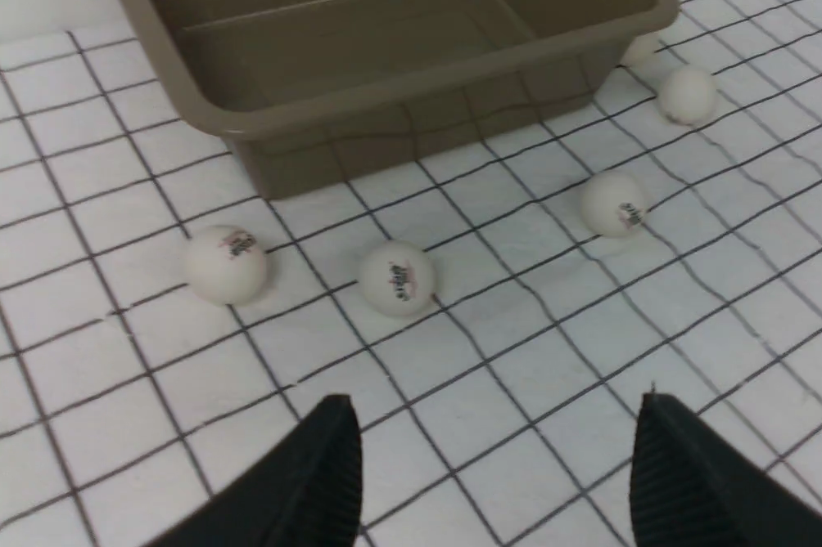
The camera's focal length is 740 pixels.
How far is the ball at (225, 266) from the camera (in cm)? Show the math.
Real span ≈ 3.9 cm
Opposite edges: (225, 226), (225, 303)
Span in the image = 303 − 226 = 77 px
Distance from the camera = focal length × real span / span in the image = 740 × 3.9 / 77 = 37.5 cm
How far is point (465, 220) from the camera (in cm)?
44.5
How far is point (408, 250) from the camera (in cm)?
37.9
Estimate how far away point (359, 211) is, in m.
0.437
